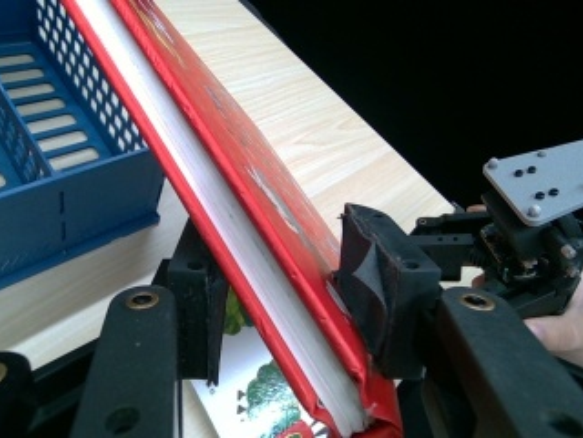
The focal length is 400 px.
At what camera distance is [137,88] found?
0.092 metres

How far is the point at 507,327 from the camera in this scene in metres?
0.069

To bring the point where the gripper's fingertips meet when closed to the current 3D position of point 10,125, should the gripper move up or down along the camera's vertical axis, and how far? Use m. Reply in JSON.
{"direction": "up", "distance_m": 0.076}

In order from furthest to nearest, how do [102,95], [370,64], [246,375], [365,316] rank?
[370,64]
[102,95]
[246,375]
[365,316]

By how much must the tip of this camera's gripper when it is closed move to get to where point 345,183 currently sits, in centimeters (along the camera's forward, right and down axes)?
(36.6, 6.4, -5.0)

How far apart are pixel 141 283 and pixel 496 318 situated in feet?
0.942

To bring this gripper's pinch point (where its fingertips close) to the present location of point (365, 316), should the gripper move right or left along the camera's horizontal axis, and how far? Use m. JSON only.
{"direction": "right", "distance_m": 0.018}

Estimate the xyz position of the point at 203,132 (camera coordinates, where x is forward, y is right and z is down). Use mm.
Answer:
(89, -20, -20)

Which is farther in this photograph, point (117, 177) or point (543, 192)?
point (117, 177)

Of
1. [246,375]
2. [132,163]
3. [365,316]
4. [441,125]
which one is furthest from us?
[441,125]

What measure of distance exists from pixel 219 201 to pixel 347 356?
4.1 cm

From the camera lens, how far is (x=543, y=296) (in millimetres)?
249

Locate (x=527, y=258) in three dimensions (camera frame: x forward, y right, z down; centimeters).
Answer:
(25.2, 14.1, 2.4)

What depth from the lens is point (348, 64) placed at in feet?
4.027

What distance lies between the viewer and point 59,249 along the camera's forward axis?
285 mm

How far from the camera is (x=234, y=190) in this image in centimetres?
8.6

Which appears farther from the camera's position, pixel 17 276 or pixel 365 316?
pixel 17 276

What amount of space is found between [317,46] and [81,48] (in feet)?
3.628

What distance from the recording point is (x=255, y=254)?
0.274ft

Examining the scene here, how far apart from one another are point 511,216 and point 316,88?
0.388m

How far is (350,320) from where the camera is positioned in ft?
0.301

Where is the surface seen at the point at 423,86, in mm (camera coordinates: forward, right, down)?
(1037, 331, -335)

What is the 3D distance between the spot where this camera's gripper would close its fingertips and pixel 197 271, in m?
0.040

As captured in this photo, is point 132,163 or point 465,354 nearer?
point 465,354

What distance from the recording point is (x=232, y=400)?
27.7cm

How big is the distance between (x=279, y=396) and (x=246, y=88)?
373 millimetres
